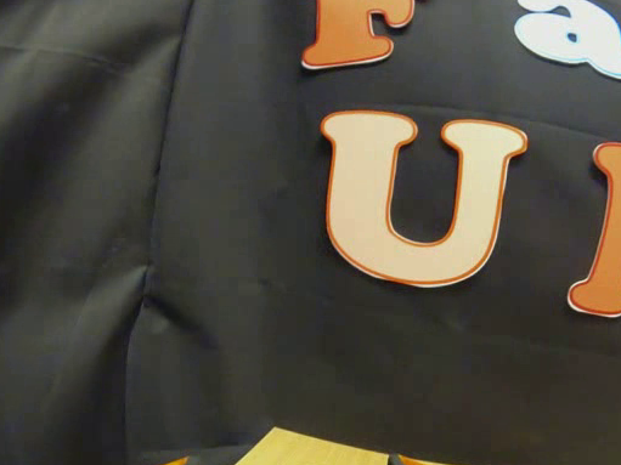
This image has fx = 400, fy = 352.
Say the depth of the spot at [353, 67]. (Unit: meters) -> 0.662 m.
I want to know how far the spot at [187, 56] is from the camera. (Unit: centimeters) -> 68.6 cm or so.
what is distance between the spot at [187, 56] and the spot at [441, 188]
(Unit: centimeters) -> Approximately 56.2 cm.
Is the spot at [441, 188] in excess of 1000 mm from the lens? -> no
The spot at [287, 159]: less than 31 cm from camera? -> no
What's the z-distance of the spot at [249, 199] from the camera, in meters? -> Depth: 0.712 m.
